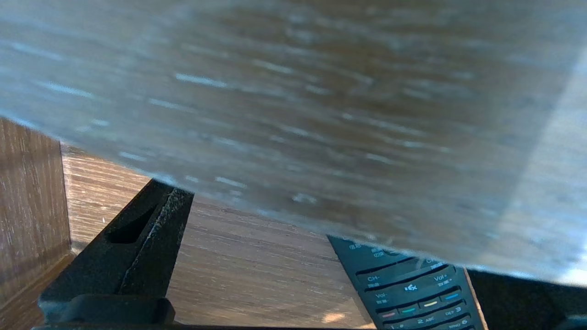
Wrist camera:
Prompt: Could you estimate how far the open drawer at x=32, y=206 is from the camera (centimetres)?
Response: Approx. 13.2 centimetres

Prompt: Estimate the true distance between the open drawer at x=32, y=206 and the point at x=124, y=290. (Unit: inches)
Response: Approx. 4.0 inches

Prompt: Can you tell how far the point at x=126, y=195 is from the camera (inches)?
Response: Approx. 5.8 inches

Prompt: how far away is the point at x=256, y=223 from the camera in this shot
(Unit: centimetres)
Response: Approx. 14.7 centimetres

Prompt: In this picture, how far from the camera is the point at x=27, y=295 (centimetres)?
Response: Approx. 13.7 centimetres

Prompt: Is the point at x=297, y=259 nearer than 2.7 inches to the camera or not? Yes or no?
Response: No

